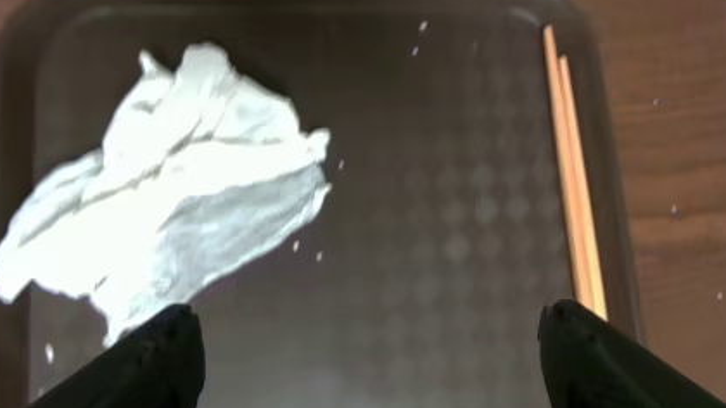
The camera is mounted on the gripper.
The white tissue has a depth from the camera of 25.4 centimetres.
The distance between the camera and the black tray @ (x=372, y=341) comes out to 26.8 centimetres.
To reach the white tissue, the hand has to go left.
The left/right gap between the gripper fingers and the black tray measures 0.3 centimetres right.
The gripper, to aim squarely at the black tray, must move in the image down.
